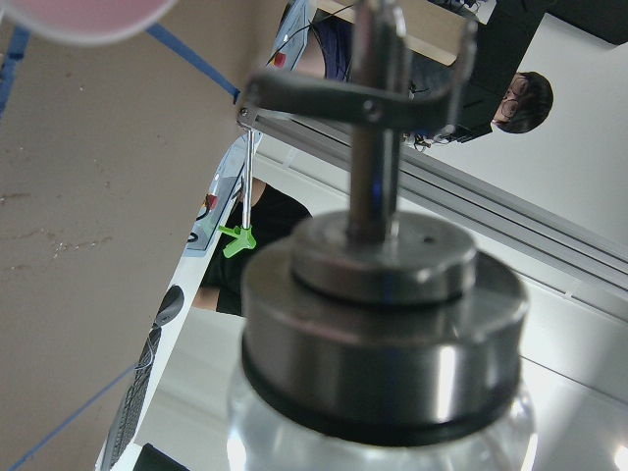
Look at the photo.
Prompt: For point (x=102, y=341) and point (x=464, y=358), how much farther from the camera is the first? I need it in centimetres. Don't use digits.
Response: thirty-one centimetres

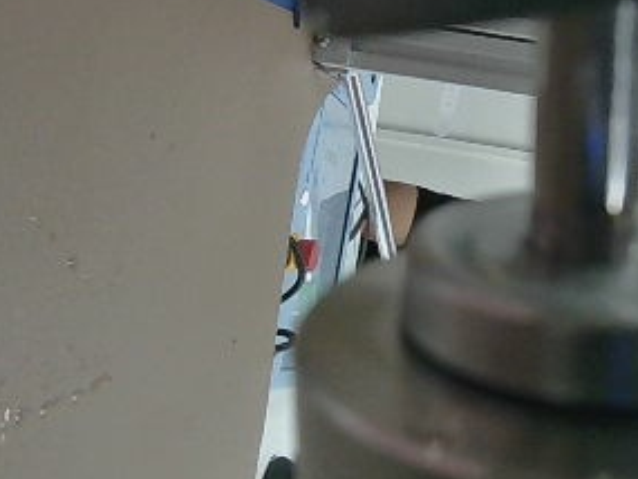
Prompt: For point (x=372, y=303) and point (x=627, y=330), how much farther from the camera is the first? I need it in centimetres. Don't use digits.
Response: four centimetres

